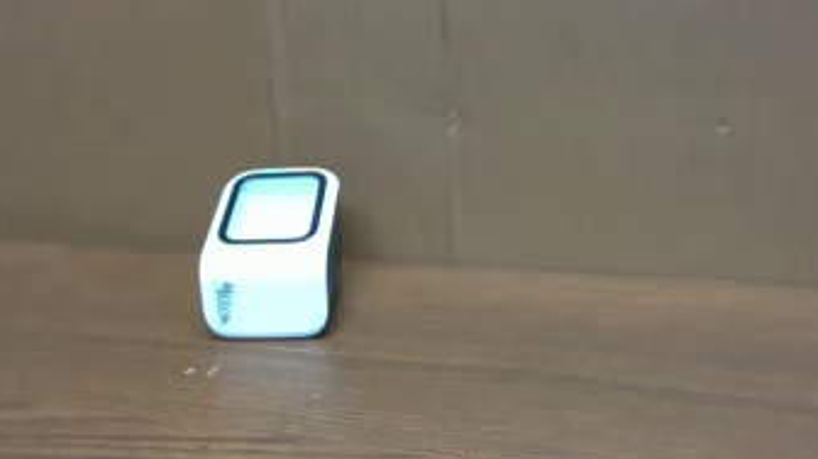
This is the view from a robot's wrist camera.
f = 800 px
[request] Does the white barcode scanner surpass 0.042 m in width? Write 1 for yes and 0 for no.
[reply] 1
[request] At what distance from the camera does the white barcode scanner appear? No need to be exact.
[reply] 0.55 m
